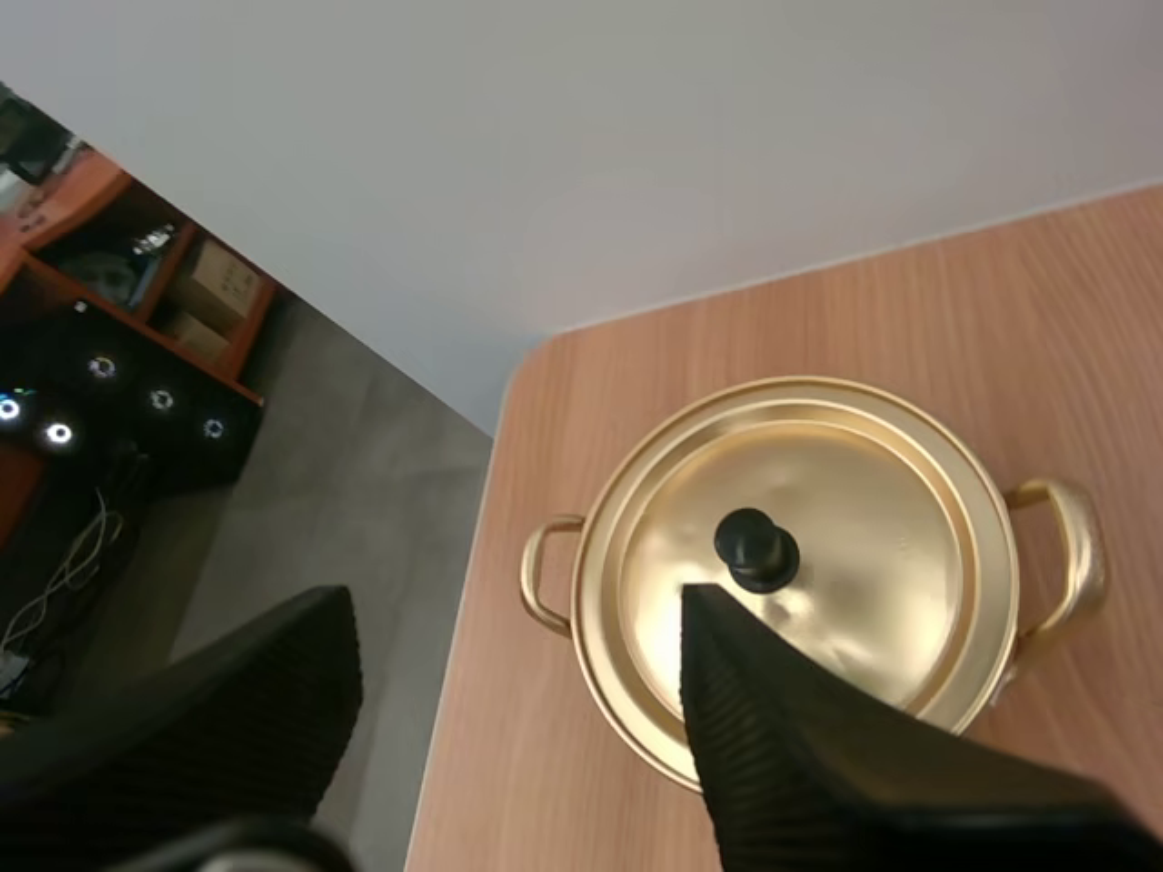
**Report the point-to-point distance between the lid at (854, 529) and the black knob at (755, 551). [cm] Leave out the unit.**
4.1

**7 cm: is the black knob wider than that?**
no

